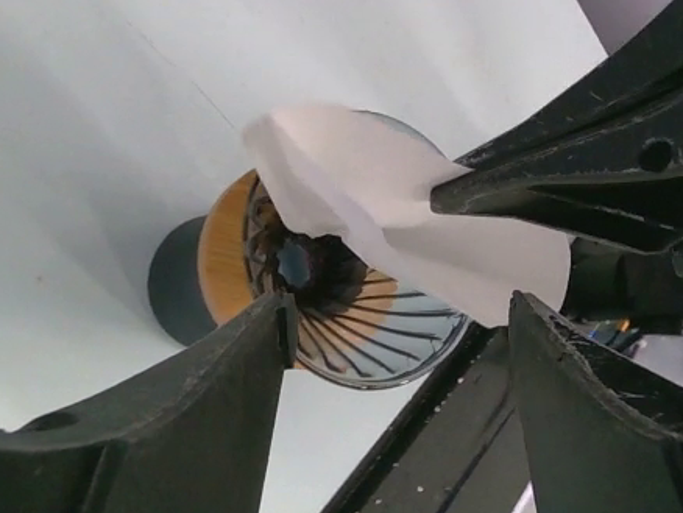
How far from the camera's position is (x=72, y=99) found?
384 millimetres

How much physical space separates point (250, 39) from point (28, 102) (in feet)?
0.503

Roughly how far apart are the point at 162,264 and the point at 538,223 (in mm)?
257

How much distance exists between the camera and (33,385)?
35.8 centimetres

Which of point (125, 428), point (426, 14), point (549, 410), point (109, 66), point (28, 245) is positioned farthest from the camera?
point (426, 14)

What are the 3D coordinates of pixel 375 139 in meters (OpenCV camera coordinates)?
(0.011, -0.038, 0.196)

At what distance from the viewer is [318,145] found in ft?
0.632

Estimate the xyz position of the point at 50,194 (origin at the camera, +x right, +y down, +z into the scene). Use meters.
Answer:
(-0.169, -0.037, 0.373)

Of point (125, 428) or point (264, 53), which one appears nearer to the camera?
point (125, 428)

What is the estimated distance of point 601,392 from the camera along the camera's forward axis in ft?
0.277

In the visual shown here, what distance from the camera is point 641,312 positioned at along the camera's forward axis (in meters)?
0.474

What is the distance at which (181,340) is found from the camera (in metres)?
0.394

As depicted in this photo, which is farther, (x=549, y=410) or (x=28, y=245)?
(x=28, y=245)

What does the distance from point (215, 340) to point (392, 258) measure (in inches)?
3.89

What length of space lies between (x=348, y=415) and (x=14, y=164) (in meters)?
0.270

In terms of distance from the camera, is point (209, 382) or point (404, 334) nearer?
point (209, 382)

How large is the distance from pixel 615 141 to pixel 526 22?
0.513 m

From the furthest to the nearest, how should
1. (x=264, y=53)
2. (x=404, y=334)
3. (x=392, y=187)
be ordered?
(x=264, y=53)
(x=404, y=334)
(x=392, y=187)

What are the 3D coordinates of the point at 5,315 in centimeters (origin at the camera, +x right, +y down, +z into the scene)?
(-18.4, 3.2, 35.6)

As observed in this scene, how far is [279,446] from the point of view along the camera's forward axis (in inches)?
16.70

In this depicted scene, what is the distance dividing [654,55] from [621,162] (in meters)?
0.028

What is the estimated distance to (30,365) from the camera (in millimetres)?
359

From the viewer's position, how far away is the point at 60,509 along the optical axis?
57 mm
